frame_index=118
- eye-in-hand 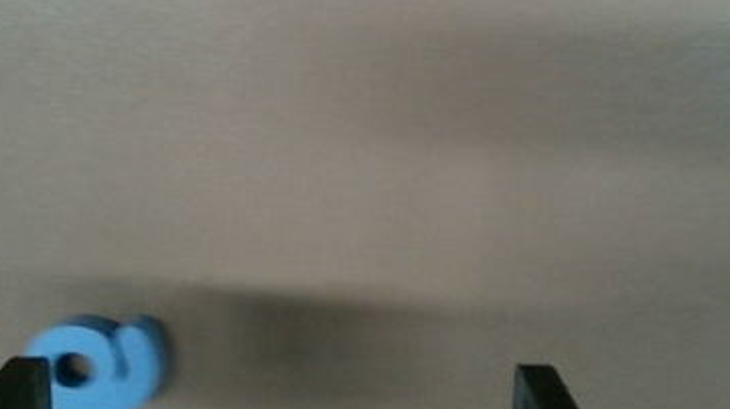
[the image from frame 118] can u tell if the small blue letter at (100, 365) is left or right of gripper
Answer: Left.
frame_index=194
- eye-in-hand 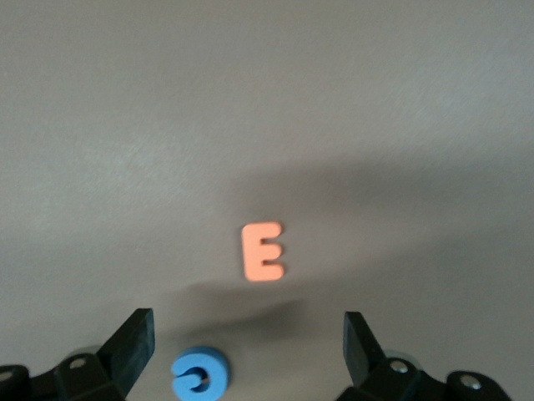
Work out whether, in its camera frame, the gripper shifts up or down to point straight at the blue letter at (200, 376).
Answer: Down.
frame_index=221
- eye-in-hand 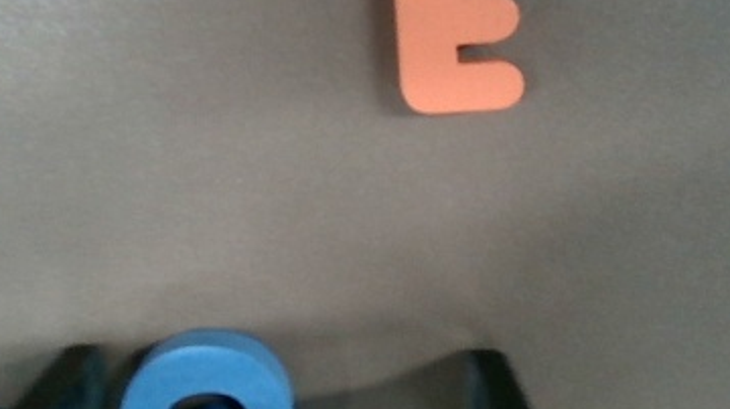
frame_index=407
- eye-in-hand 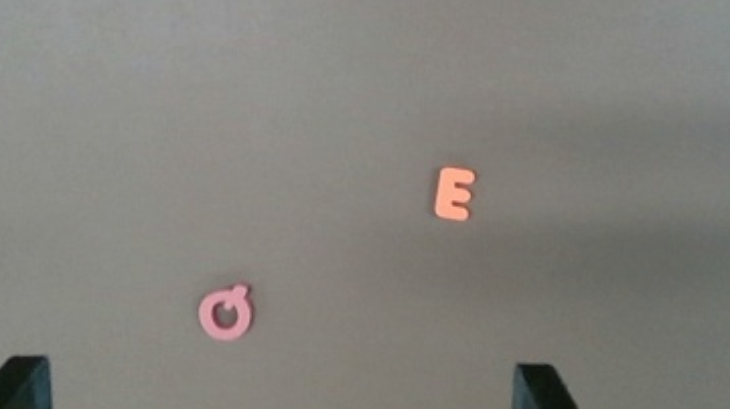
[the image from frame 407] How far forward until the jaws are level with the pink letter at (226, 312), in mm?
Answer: 330 mm.
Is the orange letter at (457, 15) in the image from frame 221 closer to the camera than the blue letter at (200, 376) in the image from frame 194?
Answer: Yes.
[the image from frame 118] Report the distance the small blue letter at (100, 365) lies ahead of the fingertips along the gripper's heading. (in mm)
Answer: 34 mm.
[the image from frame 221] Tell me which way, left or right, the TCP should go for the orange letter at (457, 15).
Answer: Right.
